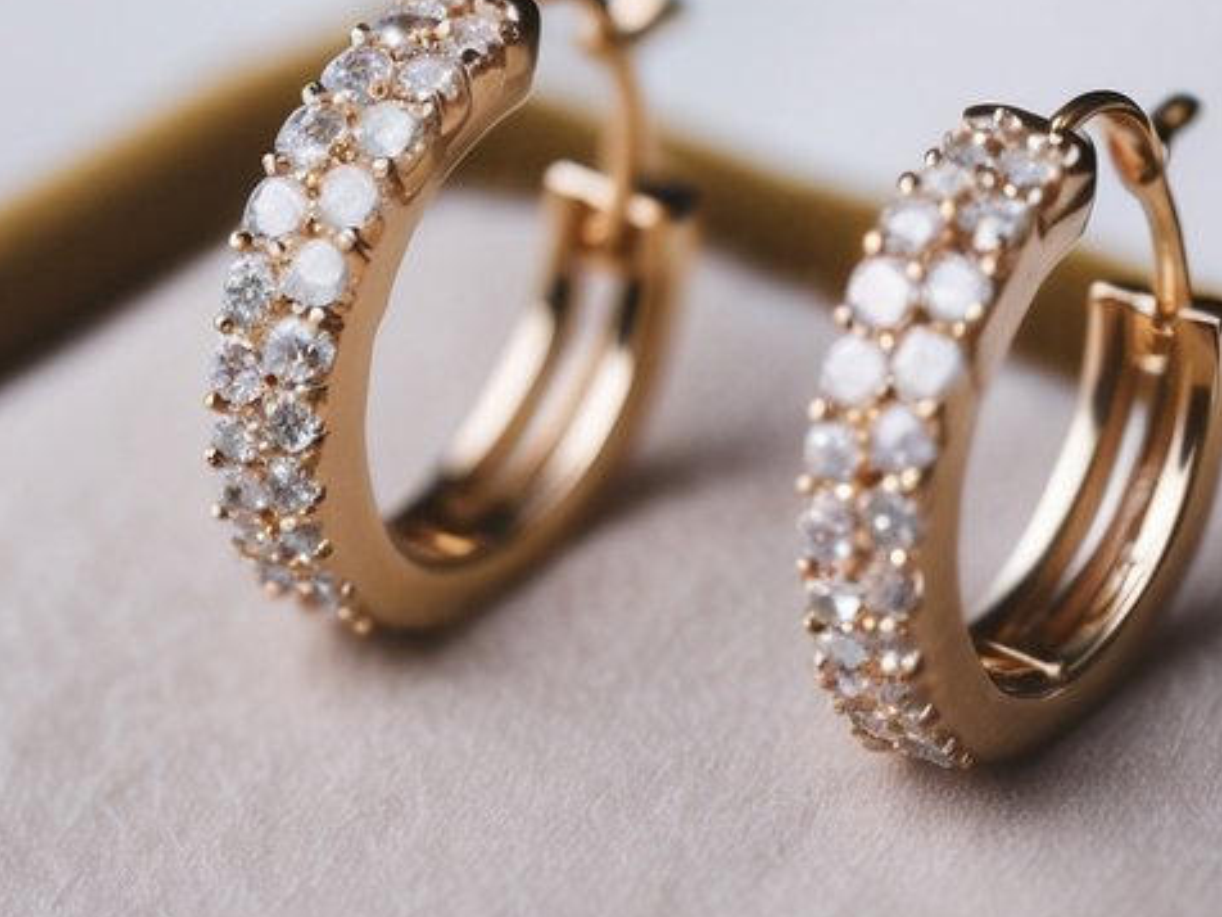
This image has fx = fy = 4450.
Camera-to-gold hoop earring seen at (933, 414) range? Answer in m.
0.095
